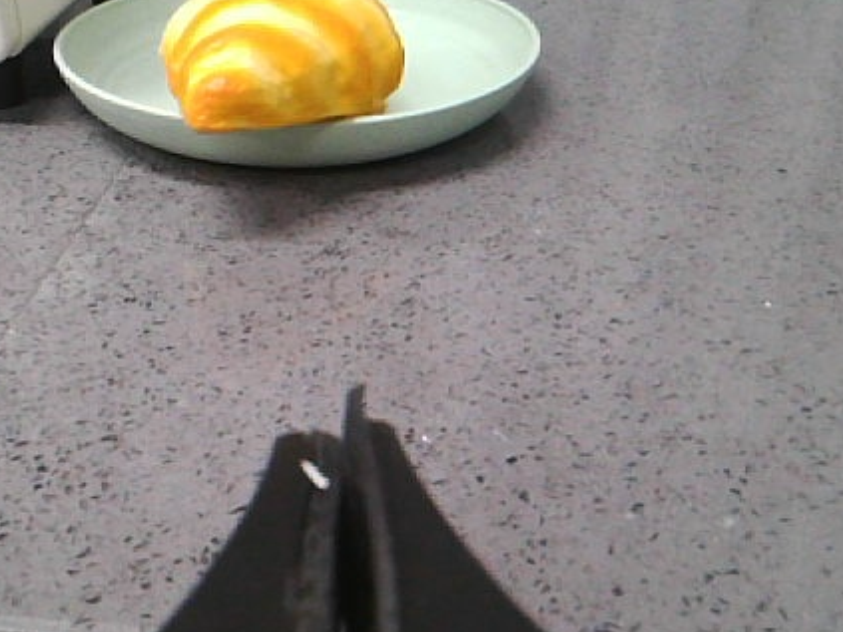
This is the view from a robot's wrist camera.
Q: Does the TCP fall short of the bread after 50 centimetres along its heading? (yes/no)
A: no
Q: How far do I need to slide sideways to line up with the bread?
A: 1.6 centimetres left
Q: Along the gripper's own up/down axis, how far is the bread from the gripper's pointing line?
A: 2.0 centimetres up
